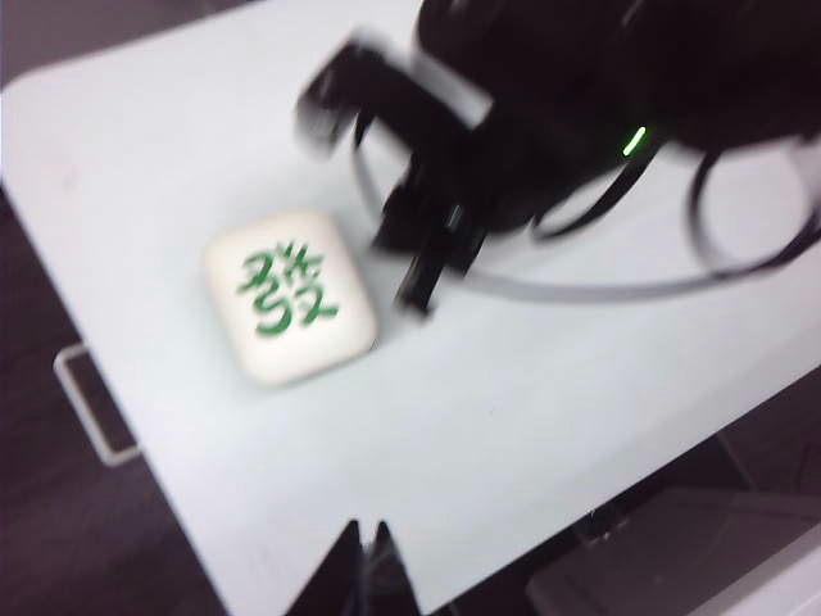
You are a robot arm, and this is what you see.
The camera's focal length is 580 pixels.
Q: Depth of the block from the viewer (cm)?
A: 33.4
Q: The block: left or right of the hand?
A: left
